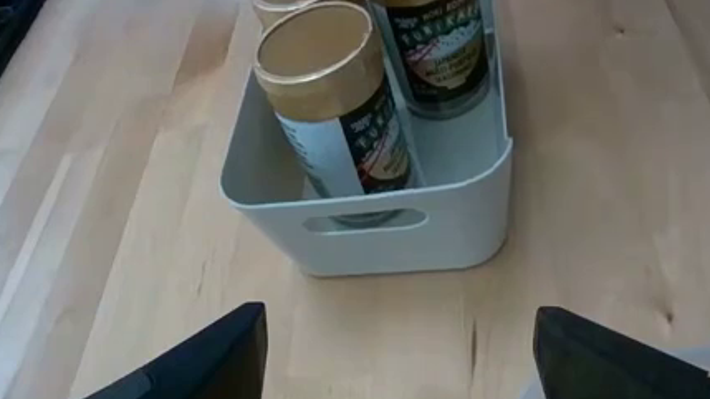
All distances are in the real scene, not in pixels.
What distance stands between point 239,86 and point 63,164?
0.17m

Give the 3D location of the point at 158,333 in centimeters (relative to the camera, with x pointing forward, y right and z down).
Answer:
(31.9, -12.1, 8.2)

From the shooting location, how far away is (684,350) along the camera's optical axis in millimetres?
234

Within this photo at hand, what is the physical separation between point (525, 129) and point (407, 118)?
7.5cm

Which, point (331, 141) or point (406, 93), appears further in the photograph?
point (406, 93)

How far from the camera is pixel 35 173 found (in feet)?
1.49

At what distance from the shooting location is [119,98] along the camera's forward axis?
0.48 meters

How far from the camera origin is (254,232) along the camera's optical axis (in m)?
0.34

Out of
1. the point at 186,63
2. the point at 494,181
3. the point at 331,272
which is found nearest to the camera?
the point at 494,181

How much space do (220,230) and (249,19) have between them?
23.4 centimetres

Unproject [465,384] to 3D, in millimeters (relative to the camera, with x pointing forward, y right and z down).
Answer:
(251, 53, 88)

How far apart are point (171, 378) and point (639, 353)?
69 mm

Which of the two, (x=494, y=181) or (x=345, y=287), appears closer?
(x=494, y=181)

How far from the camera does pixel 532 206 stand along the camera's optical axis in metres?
0.30

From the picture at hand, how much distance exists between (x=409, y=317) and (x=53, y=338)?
0.778ft

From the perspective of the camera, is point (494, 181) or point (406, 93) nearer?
point (494, 181)

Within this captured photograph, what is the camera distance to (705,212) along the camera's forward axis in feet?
0.88

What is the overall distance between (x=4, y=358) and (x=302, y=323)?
0.21 metres

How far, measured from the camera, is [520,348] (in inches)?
10.01

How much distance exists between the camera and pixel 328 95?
24.2 centimetres

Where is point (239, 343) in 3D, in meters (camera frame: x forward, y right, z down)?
(0.085, -0.019, 0.023)

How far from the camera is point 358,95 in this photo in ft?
0.81

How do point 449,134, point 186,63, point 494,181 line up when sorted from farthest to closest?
1. point 186,63
2. point 449,134
3. point 494,181
